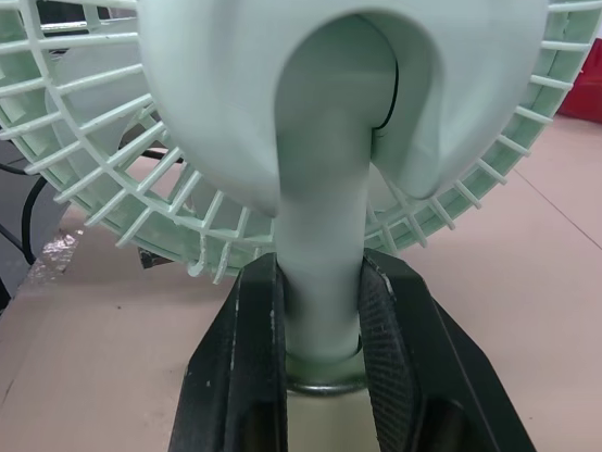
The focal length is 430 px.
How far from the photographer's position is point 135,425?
0.187m

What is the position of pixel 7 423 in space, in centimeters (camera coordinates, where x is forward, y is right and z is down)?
(18.8, -13.6, 9.1)

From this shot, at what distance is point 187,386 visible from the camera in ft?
0.205

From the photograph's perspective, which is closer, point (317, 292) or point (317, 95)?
point (317, 95)

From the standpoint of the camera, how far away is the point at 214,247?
10.4 centimetres

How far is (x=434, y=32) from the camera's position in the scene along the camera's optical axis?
0.182ft

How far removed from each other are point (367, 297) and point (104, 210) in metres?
0.060

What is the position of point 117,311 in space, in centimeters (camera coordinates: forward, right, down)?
(24.9, -11.0, 5.1)

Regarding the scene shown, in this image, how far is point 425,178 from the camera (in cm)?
6.4

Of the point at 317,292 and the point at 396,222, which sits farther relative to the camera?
the point at 396,222

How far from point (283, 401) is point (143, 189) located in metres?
0.058

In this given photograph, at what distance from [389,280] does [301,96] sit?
34 mm

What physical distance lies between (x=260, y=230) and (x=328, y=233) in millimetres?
29

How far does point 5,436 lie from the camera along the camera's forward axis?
0.601 ft

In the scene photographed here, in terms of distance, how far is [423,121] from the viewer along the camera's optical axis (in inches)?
2.41

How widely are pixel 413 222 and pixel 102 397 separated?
0.568 feet

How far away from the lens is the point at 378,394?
2.93 inches

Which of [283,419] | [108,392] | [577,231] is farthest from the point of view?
[577,231]

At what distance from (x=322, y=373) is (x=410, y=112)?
61 millimetres

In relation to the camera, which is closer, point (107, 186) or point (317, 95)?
point (317, 95)

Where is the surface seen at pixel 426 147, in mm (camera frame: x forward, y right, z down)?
(62, 18, -11)

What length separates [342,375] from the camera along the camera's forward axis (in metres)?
0.096

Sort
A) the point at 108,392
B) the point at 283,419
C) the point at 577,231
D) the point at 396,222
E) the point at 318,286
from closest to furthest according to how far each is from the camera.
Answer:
the point at 283,419, the point at 318,286, the point at 396,222, the point at 108,392, the point at 577,231
